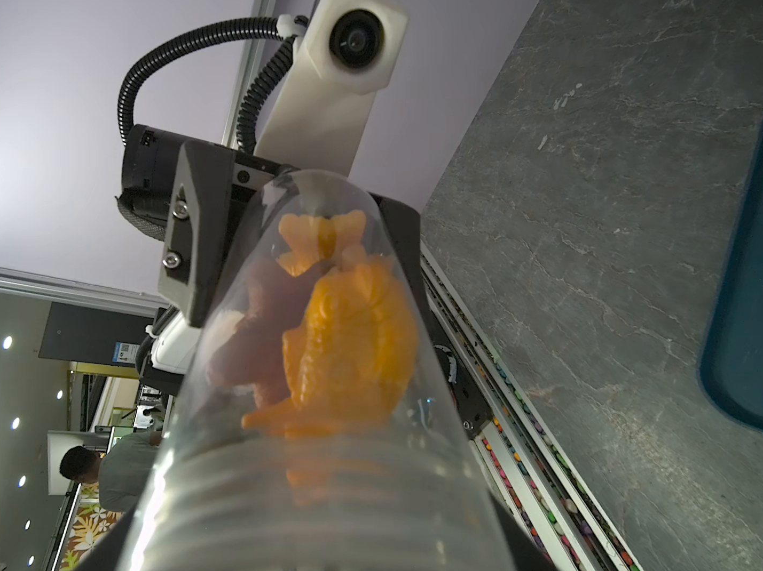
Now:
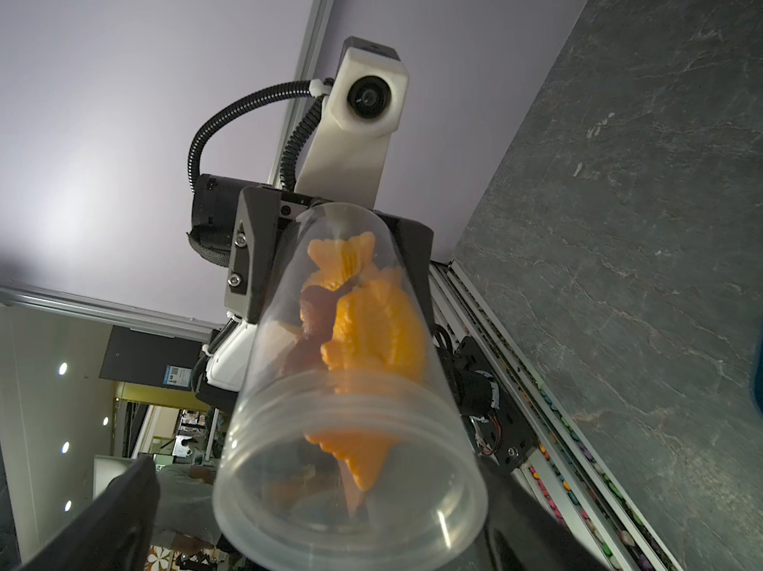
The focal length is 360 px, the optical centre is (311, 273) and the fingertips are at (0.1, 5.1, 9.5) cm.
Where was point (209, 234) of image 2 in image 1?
[144, 200]
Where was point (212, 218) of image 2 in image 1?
[149, 181]
